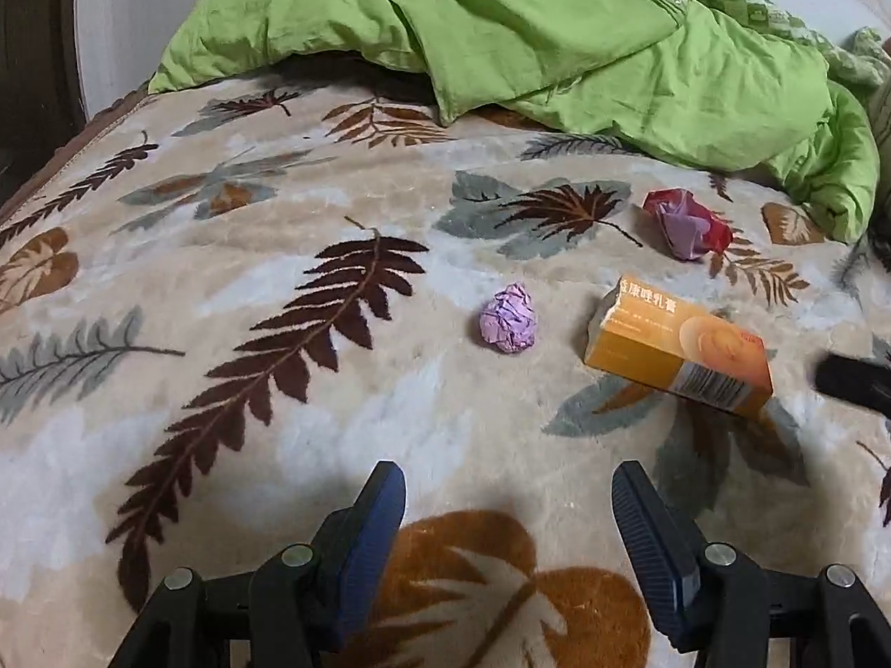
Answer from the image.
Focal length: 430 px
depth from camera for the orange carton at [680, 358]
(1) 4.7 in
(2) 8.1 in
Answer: (2)
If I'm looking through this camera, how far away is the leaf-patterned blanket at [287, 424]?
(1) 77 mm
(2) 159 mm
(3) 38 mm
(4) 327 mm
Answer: (2)
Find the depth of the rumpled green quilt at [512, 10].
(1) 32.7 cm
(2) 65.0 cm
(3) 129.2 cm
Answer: (1)
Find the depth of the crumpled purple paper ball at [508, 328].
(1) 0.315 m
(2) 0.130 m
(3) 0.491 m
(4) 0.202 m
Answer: (4)
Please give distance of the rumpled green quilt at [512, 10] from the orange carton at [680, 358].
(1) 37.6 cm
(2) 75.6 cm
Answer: (1)
